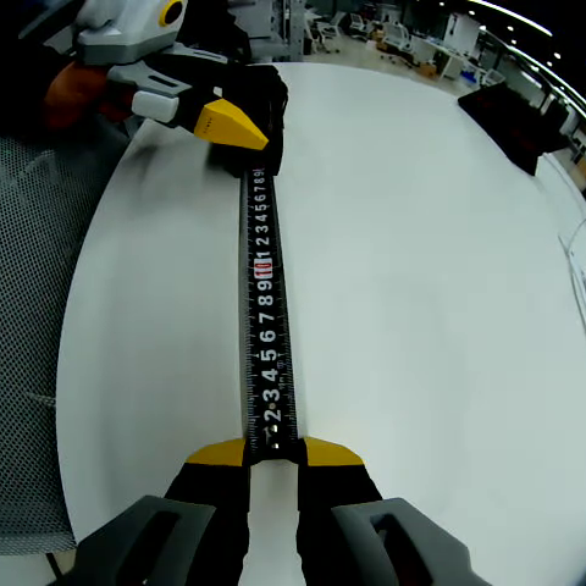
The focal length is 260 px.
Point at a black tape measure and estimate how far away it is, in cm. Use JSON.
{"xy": [270, 403], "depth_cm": 11.2}
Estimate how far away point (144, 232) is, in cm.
17.2
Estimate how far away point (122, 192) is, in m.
0.191
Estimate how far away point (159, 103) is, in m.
0.117
